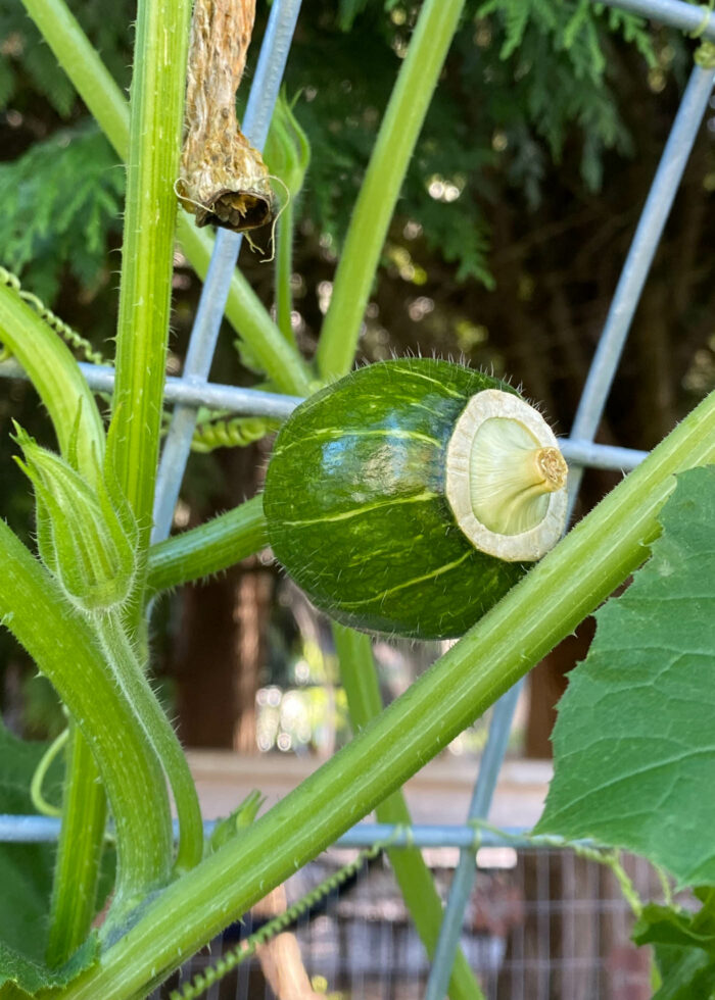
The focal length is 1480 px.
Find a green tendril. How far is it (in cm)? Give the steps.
Pixel: (42, 775)
Endpoints: (39, 812), (62, 730)
Size in pixels = √((62 - 39)² + (812 - 730)²) = 85 px
True size ≈ 2.0 cm
Depth = focal length · true size / size in pixels = 1480 · 2.0 / 85 = 34.8 cm
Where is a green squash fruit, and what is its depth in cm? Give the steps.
Pixel: (413, 497)
Endpoints: (270, 532), (562, 458)
Size in pixels = √((562 - 270)² + (532 - 458)²) = 301 px
True size ≈ 5.6 cm
Depth = focal length · true size / size in pixels = 1480 · 5.6 / 301 = 27.5 cm
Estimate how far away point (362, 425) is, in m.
0.279
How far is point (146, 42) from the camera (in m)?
0.257
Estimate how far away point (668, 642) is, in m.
0.239
